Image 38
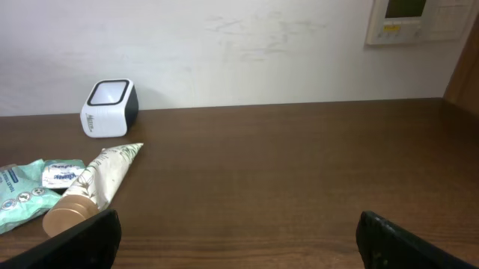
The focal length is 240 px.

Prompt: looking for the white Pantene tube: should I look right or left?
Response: Left

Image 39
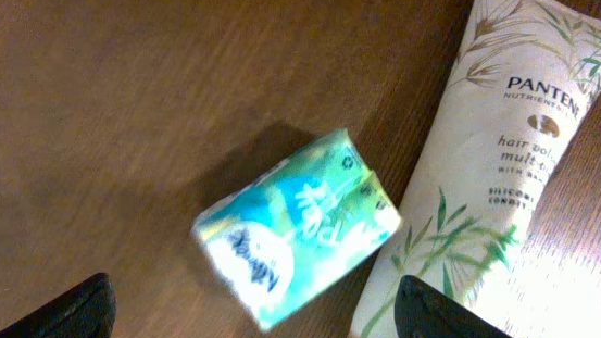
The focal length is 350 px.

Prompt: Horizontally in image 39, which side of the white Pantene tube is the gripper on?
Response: Left

